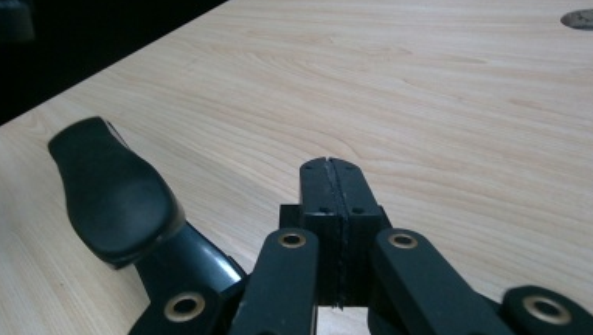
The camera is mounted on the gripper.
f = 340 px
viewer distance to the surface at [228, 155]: 288 mm
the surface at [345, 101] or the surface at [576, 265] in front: the surface at [576, 265]
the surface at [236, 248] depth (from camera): 216 mm
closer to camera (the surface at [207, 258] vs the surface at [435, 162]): the surface at [207, 258]
